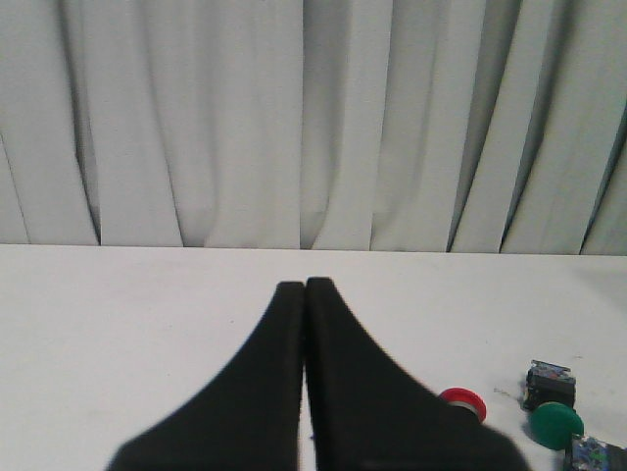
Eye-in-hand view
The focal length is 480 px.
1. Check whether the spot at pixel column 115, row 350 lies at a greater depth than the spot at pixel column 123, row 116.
no
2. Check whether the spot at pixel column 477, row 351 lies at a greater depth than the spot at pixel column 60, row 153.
no
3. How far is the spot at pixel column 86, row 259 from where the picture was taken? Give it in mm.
about 616 millimeters
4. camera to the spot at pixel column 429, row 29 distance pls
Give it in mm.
about 583 millimeters
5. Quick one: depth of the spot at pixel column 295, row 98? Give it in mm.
about 585 millimeters
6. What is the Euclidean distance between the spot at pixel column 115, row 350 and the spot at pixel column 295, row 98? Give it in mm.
about 341 millimeters
